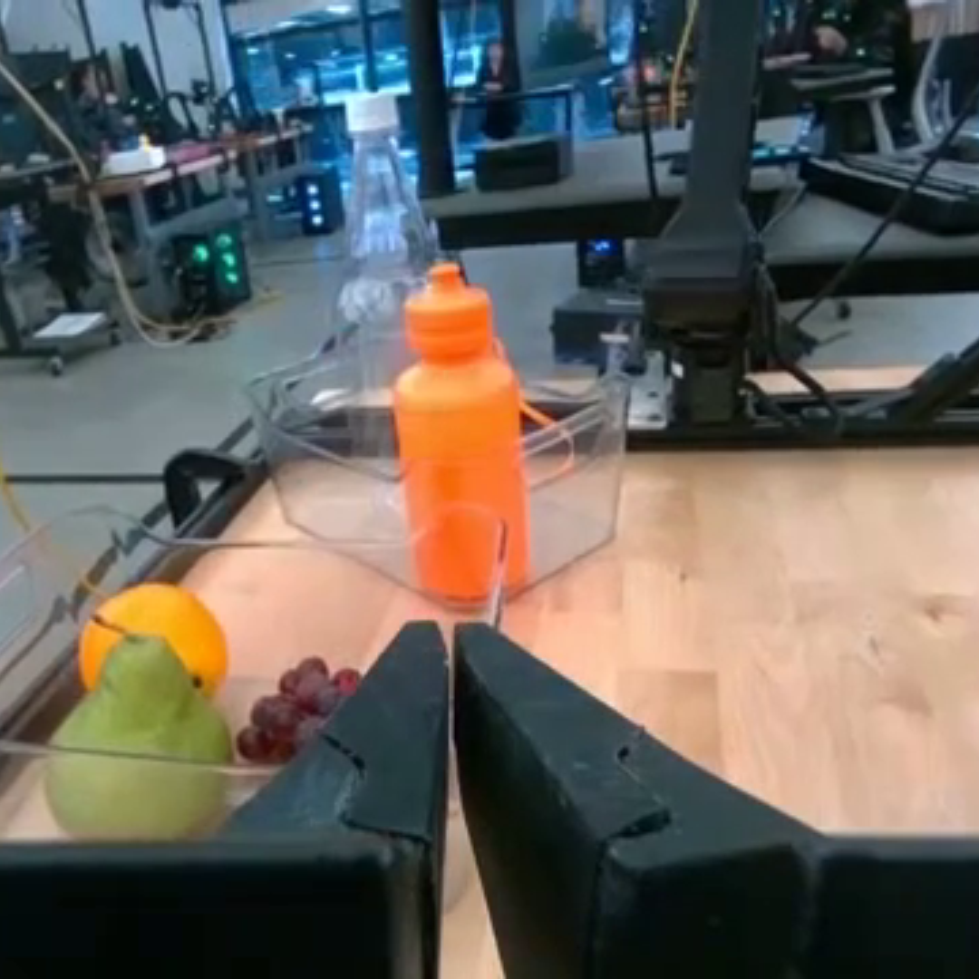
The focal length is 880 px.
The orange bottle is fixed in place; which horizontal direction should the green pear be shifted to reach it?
right
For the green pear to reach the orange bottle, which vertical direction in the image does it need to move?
up
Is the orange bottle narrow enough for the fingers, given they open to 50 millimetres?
no
